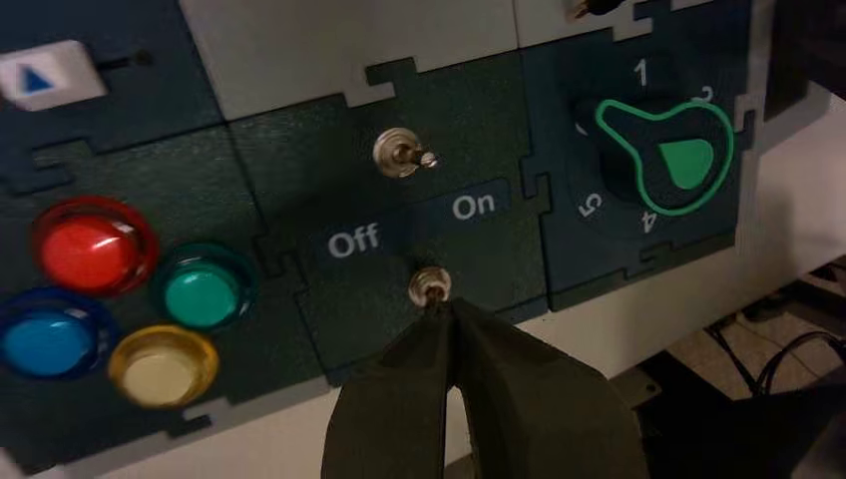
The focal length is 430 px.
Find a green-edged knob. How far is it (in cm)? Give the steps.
Position in the image: (666, 155)
Endpoints: (600, 158), (732, 158)
Apparent size = 732 - 600 = 132 px
Actual size ≈ 4.8 cm
Depth = focal length × actual size / apparent size = 430 × 4.8 / 132 = 15.6 cm
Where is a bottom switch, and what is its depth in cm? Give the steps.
Position in the image: (429, 286)
Endpoints: (408, 286), (451, 286)
Apparent size = 451 - 408 = 43 px
Actual size ≈ 1.7 cm
Depth = focal length × actual size / apparent size = 430 × 1.7 / 43 = 17.0 cm
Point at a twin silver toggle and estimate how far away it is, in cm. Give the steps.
Position in the image: (403, 155)
Endpoints: (392, 127), (411, 175)
Apparent size = √((411 - 392)² + (175 - 127)²) = 52 px
Actual size ≈ 1.7 cm
Depth = focal length × actual size / apparent size = 430 × 1.7 / 52 = 14.1 cm
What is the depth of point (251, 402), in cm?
16.7
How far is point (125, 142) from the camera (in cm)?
12.6
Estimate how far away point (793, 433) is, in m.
0.28
